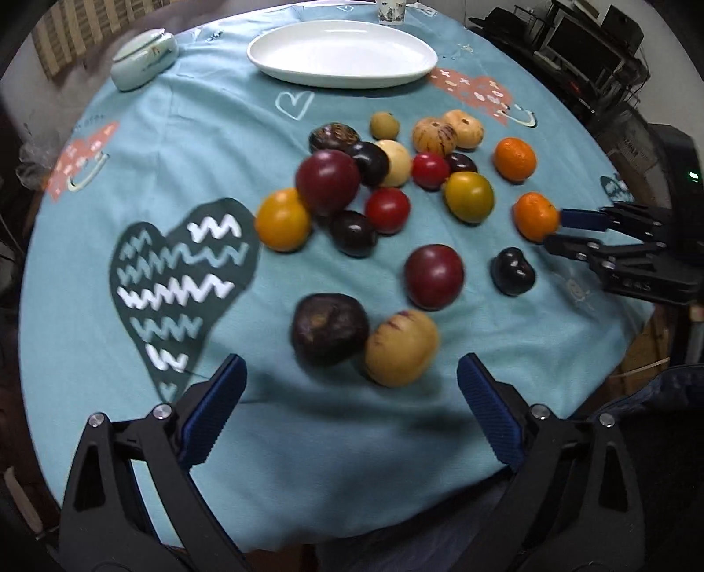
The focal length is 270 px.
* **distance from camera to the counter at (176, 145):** 20.8 centimeters
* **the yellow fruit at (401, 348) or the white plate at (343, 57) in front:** the yellow fruit
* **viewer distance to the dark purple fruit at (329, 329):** 14.2 centimeters
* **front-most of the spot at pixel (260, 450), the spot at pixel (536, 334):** the spot at pixel (260, 450)
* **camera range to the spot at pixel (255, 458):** 12.6 centimeters
